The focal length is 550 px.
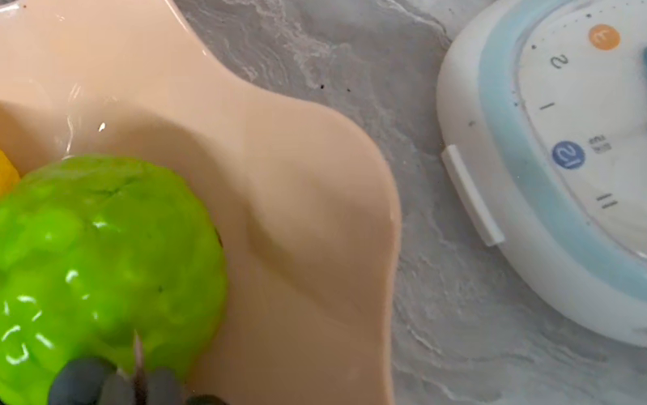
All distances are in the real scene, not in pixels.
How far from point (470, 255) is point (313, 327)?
2.81 inches

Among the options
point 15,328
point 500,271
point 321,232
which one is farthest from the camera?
point 500,271

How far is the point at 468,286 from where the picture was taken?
209 mm

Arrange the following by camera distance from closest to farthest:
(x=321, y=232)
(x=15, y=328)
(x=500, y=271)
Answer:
(x=15, y=328) < (x=321, y=232) < (x=500, y=271)

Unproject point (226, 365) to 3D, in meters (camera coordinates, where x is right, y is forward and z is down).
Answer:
(-0.030, 0.173, 0.045)

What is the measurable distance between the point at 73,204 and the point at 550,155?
0.134m

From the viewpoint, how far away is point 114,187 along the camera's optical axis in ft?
0.460

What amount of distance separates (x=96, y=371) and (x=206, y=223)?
5.3 centimetres

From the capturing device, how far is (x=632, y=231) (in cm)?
18.2

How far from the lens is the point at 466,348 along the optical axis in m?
0.206

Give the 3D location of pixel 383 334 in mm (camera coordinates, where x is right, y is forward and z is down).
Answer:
(11, 150, 28)

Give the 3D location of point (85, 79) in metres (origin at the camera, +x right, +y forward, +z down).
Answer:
(-0.081, 0.175, -0.039)

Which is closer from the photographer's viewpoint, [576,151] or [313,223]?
[313,223]

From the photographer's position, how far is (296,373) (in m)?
0.163

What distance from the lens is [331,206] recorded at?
0.495ft

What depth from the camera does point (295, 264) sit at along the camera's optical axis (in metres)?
0.163

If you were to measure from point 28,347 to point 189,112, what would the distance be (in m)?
0.080

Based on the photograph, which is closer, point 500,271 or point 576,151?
point 576,151

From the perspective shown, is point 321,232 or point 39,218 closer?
point 39,218

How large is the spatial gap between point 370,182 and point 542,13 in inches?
3.32

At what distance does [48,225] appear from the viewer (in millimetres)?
127

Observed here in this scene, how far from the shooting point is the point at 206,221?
15.9 centimetres
